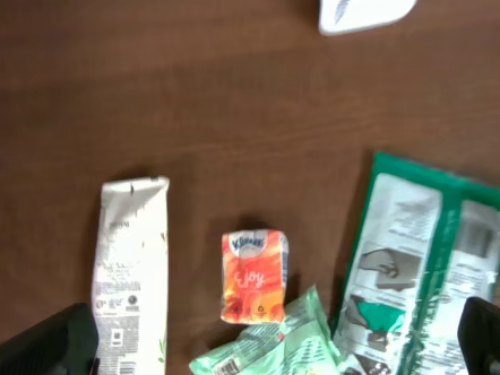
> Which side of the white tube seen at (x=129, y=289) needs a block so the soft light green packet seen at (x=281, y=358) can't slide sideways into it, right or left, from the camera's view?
Right.
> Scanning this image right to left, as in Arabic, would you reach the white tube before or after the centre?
After.
